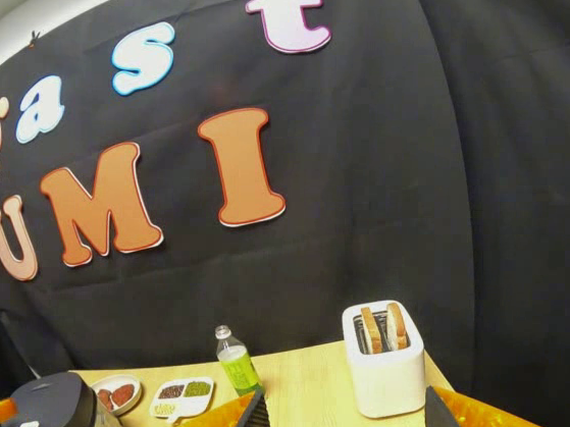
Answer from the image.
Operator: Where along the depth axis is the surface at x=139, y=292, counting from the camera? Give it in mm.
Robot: 823 millimeters.
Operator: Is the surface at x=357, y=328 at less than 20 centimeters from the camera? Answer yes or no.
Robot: No.
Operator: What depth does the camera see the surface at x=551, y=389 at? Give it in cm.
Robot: 47.6 centimeters.
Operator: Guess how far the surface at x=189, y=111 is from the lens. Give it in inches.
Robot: 29.7 inches.
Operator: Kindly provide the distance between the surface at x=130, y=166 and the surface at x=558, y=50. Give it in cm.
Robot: 101.5 centimeters.
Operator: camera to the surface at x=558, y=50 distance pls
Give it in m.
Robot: 0.390 meters.
